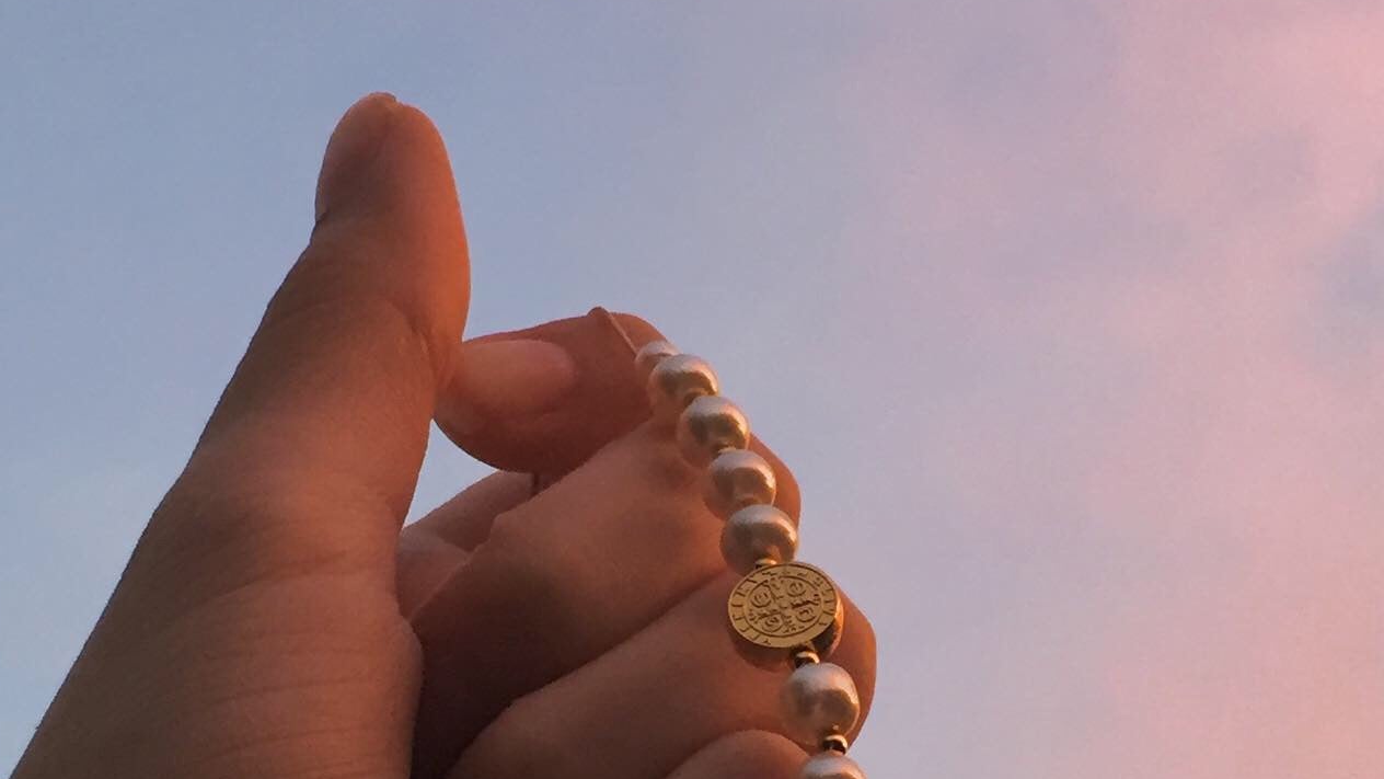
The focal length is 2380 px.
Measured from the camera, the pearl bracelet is 218 mm away.
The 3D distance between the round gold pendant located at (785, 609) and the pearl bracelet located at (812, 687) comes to 8 mm.
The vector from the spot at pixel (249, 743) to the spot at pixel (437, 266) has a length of 54 mm.
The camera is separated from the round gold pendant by 221 mm.
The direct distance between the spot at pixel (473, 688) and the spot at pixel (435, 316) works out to 36 mm.
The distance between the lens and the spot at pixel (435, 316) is 229 mm.
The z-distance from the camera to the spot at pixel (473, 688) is 222 mm.
